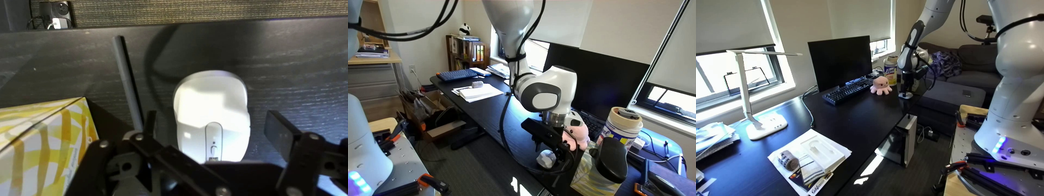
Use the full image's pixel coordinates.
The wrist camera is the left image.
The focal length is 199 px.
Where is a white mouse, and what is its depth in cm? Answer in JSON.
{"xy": [213, 108], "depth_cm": 14.7}
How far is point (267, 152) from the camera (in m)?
0.195
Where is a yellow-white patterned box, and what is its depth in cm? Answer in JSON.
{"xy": [43, 152], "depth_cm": 12.5}
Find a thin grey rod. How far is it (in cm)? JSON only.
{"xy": [127, 82], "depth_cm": 17.2}
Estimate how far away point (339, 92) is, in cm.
17.2
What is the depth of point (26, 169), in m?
0.112
